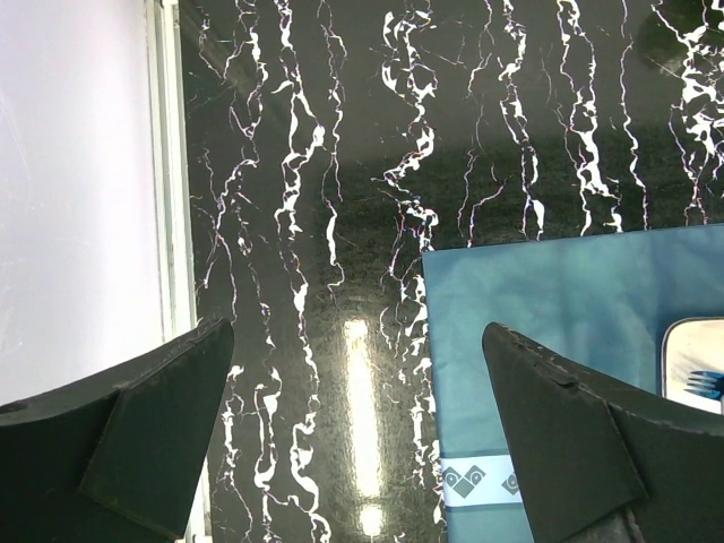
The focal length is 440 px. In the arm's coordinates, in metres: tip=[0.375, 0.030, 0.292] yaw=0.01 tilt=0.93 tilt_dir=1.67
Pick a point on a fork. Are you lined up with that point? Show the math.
Fork: at (705, 384)
Going straight down, the gripper lands at: (394, 311)
Error right in the image ≈ 0.262 m
Error up in the image ≈ -0.057 m
Image right, in the arm's axes = (cos(yaw), sin(yaw)) = (cos(0.01), sin(0.01)) = (1.000, 0.010)
Image up, in the arm's axes = (-sin(yaw), cos(yaw)) = (-0.010, 1.000)
Move = error right × image right + error up × image up = 0.262 × (1.000, 0.010) + (-0.057) × (-0.010, 1.000) = (0.263, -0.054) m
Target = tip + move = (0.375, 0.030) + (0.263, -0.054) = (0.638, -0.024) m
Length of the move = √(0.263² + (-0.054)²) = 0.268 m
Lined up (within 0.02 m)? 0.268 ≥ 0.02, so no
